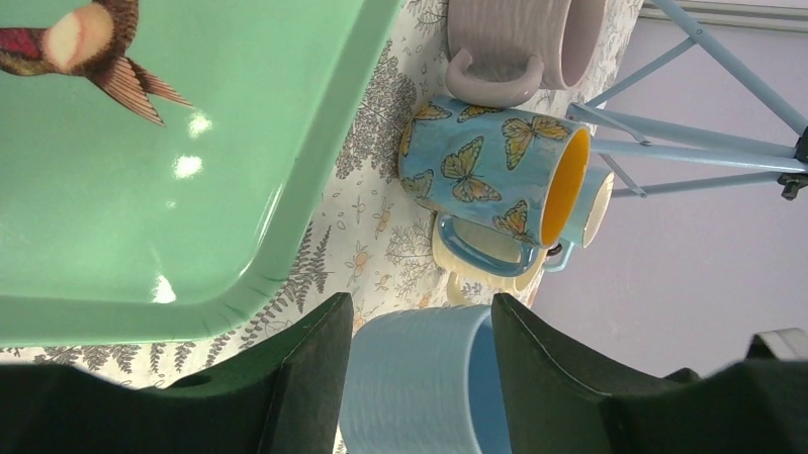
Q1. Assuming identical actual sizes, which would cover fewer pixels: the light blue mug at pixel [424, 428] or the blue-handled mug at pixel [594, 196]?
a) the light blue mug
b) the blue-handled mug
A1. b

Q2. Does the left side of the frame lie nearer to the blue-handled mug at pixel [594, 196] than the right side does?
a) yes
b) no
A2. b

Q3. Once the image is turned upside down by a half-turn rotation, is the light blue mug at pixel [424, 428] on the left or right of the blue-handled mug at pixel [594, 196]?
a) left
b) right
A3. b

Q4. In 'the blue-handled mug at pixel [594, 196] is ___ the camera than the light blue mug at pixel [424, 428]', which phrase, closer to or farther from, would make the sentence right?
a) farther from
b) closer to
A4. a

